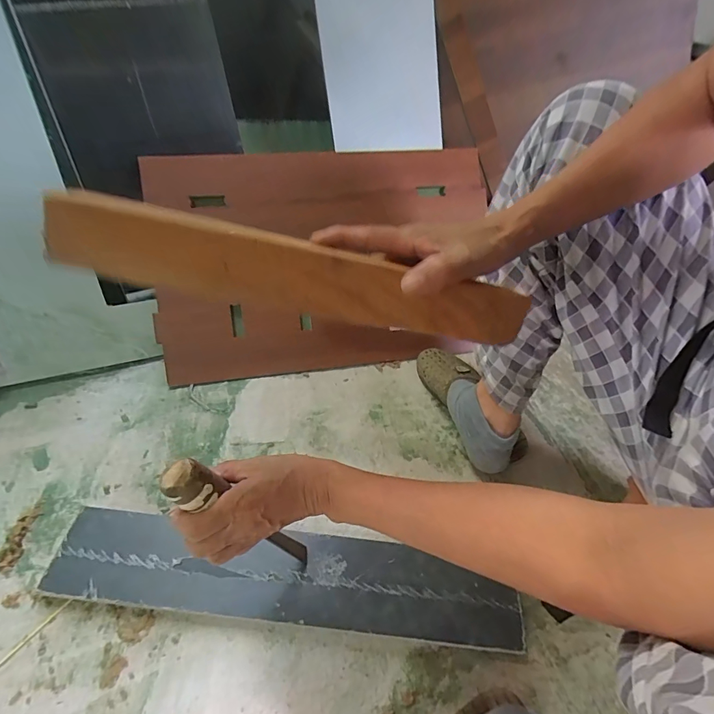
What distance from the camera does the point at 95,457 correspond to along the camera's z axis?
0.565 meters

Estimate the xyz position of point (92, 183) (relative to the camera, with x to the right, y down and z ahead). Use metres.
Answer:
(-0.525, -0.346, 0.793)

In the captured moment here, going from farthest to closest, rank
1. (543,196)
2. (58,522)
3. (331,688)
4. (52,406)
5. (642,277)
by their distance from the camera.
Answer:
(52,406), (58,522), (331,688), (642,277), (543,196)

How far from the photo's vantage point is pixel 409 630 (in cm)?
42.7

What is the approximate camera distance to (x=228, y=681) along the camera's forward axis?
0.406 m

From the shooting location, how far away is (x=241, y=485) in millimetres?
325

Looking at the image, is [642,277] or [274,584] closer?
[642,277]

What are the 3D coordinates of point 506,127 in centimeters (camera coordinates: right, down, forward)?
(31.5, -48.4, 84.3)

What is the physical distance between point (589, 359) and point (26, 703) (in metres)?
0.654

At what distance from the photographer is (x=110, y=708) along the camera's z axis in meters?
0.390

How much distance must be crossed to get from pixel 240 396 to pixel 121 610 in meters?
0.304

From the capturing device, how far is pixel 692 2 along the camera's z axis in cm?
79.9

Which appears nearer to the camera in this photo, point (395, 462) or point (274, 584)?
point (274, 584)

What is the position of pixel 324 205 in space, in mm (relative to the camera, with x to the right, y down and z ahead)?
(-55, -256, 674)

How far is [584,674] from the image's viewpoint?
42.3 centimetres

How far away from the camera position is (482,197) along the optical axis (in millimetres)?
746

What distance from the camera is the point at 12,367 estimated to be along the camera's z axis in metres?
0.638

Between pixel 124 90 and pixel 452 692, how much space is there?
115.0 cm

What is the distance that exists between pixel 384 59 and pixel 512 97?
1.177ft

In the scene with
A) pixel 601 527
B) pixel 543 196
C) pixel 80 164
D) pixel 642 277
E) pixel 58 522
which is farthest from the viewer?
pixel 80 164

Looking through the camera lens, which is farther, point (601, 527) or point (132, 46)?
point (132, 46)

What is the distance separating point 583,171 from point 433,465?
405mm

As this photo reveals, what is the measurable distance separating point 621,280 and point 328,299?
291 mm
